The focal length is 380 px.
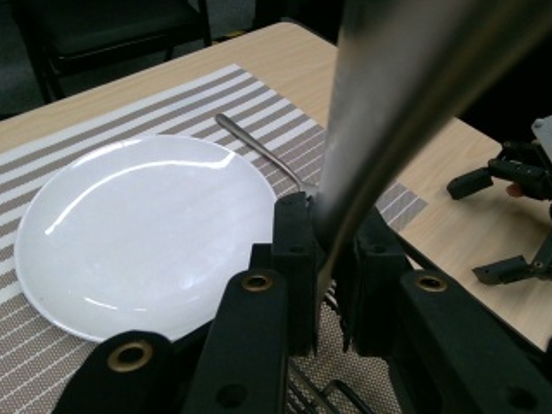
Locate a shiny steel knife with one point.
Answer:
[392,111]

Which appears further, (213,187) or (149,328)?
(213,187)

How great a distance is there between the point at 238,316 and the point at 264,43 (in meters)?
0.518

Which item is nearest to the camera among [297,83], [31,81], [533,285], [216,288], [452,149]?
[216,288]

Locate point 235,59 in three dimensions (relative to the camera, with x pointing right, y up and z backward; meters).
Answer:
(-0.052, 0.191, -0.488)

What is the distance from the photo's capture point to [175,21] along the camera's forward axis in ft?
3.136

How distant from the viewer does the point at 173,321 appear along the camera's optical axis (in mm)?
261

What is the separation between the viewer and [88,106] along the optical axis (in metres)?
0.409

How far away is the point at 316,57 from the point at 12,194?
0.386m

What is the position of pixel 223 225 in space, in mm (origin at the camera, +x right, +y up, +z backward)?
(-44, -15, -320)

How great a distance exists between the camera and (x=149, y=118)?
1.327ft

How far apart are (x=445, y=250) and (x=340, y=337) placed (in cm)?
13.4

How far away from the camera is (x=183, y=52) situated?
1.470 m

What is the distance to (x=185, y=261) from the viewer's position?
0.973 ft

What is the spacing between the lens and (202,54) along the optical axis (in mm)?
491

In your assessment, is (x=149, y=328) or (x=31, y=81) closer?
(x=149, y=328)

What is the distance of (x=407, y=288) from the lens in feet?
0.229

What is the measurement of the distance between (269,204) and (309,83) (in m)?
0.215
